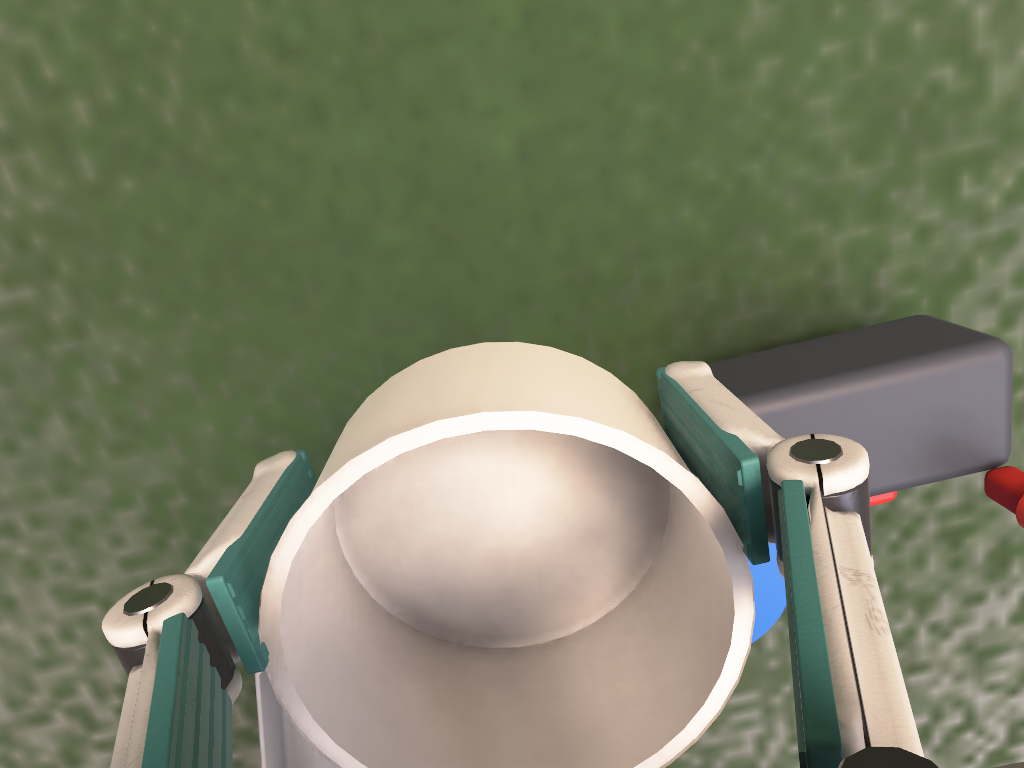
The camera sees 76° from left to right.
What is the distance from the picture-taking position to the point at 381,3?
0.965 feet

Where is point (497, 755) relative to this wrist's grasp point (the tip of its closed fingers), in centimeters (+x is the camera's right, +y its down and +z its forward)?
(0.2, 7.1, -0.5)

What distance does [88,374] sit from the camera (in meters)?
0.34

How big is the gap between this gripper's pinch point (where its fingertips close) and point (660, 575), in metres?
0.06

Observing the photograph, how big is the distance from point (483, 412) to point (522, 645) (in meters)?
0.11

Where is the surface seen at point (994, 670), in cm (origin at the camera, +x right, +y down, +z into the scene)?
(31.5, 18.7, 43.1)

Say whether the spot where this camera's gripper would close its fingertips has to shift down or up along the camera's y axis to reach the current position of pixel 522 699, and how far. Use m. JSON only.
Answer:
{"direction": "down", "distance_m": 0.065}

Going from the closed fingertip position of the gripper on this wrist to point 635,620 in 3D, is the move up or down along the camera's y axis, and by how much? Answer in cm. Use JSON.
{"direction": "down", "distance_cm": 4.5}

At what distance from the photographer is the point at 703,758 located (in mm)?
442

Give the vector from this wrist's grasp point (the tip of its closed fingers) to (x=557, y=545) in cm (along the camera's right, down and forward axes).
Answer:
(1.9, 2.5, 2.1)

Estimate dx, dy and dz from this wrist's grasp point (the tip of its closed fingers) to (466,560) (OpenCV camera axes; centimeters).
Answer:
(-0.7, 2.9, 2.2)

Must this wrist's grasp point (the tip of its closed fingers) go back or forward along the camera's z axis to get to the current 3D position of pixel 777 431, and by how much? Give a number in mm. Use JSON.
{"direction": "forward", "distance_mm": 99}

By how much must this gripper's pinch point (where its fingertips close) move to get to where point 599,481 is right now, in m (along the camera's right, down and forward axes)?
(0.030, 0.005, 0.015)

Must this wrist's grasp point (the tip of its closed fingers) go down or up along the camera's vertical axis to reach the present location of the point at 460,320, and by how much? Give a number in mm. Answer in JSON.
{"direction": "up", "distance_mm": 55}

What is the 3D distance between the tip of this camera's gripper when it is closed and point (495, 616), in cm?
5.6

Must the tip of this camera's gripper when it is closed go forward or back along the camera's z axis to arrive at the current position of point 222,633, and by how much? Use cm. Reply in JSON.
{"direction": "back", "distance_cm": 3.4}

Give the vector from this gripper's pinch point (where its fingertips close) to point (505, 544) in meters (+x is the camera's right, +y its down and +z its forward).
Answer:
(0.004, 0.024, 0.020)

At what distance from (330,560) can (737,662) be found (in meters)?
0.10

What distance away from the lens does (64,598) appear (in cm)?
37.9

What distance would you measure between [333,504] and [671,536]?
95 millimetres
